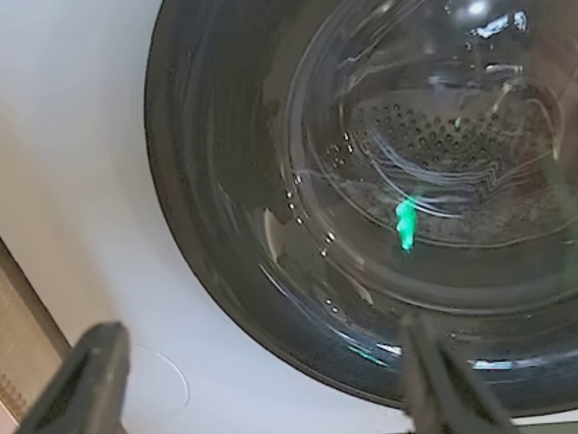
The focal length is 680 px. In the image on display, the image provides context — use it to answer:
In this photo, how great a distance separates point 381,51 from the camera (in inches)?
19.47

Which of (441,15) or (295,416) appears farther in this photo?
(295,416)

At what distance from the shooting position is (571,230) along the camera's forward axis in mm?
534

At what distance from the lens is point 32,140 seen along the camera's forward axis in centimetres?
58.1

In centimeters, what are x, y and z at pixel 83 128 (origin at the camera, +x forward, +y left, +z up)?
(56.0, 16.8, 7.2)

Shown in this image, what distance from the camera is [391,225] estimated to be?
0.567 metres

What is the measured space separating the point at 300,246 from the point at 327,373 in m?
0.124

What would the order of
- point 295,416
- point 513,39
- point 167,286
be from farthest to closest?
point 295,416
point 167,286
point 513,39

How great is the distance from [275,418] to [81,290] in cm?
24.2

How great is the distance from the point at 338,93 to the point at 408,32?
0.067 meters

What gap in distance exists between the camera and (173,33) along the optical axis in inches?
18.34

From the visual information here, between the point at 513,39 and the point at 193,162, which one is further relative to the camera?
the point at 193,162

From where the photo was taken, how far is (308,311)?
575 mm

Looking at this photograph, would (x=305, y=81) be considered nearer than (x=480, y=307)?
Yes

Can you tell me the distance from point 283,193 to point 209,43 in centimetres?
13.2

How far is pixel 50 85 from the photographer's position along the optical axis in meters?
0.545

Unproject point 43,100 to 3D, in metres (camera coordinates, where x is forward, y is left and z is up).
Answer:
(0.556, 0.200, 0.095)

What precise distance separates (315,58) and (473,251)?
0.207m

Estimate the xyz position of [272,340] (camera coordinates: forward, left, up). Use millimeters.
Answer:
(589, 15, -108)

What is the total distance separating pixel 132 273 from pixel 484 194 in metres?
0.326

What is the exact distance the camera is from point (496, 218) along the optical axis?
21.47 inches

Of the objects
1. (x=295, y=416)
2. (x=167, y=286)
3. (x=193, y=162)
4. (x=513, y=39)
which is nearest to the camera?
(x=513, y=39)

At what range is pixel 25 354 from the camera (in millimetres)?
696
